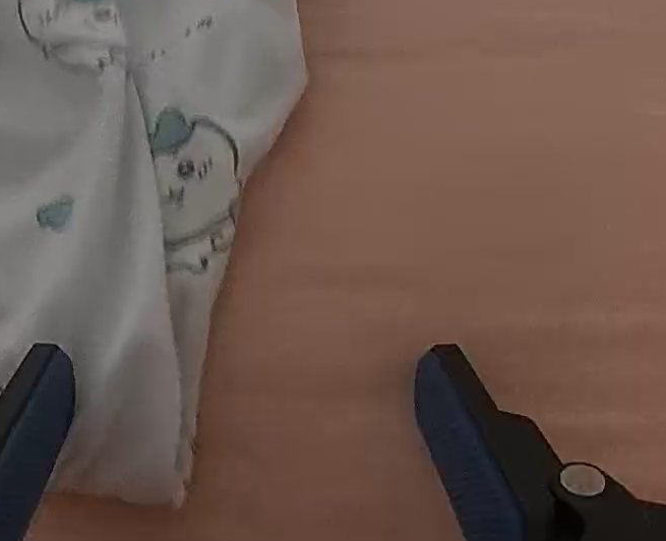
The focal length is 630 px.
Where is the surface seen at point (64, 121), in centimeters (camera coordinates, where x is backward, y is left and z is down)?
(-13.3, 6.2, -3.4)

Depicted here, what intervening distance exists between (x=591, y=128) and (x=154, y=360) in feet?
0.373

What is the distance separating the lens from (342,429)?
0.421 feet

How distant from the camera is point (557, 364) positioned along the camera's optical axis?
0.128 meters

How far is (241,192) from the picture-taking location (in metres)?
0.147

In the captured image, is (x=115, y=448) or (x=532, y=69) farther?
(x=532, y=69)

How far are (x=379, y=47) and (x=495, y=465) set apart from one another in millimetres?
112

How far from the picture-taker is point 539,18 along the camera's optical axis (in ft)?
0.508

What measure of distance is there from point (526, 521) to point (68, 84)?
131 mm

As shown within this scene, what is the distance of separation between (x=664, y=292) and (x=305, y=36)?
11.2 cm

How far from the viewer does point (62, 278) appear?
0.387ft

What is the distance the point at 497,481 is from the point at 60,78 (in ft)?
0.418

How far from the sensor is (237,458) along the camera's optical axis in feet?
0.421

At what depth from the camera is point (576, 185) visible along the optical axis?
139 mm

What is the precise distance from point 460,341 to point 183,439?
0.061 metres

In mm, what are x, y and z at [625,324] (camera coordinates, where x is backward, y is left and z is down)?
(-128, -65, 13)

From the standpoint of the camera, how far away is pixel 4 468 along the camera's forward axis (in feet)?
0.249

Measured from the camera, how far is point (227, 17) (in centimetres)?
14.0

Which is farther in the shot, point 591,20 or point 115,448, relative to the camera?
point 591,20

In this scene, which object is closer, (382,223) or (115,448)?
(115,448)

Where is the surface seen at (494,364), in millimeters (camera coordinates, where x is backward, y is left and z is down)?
(-129, -34, 20)
